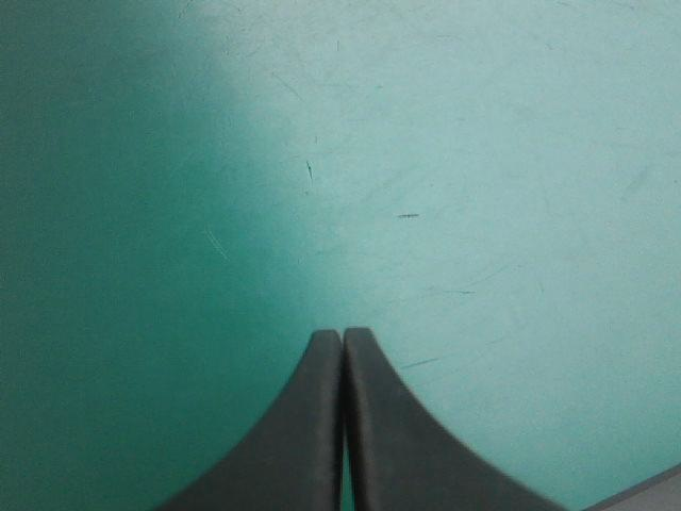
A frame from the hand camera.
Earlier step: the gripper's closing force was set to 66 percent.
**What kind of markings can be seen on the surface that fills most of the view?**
It has scattered thin scratches and short dark scuff marks.

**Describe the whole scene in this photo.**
A flat green surface fills almost the entire view, darker on the left and paler on the right. Two dark, tapering gripper fingers meet at the bottom centre, and a strip of grey shows in the bottom right corner. Nothing is held in or lying near the fingers.

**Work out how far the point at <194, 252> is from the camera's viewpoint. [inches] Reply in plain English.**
The point at <194, 252> is at a depth of 9.0 in.

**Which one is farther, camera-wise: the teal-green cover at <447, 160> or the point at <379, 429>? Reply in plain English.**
Between the teal-green cover at <447, 160> and the point at <379, 429>, the object deeper in the scene is the teal-green cover at <447, 160>.

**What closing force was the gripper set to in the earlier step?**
The closing force was set to 66 percent.

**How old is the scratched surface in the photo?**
I can't tell its age from the photo.

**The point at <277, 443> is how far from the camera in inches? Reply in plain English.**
The range from the camera to the point at <277, 443> is 2.9 in.

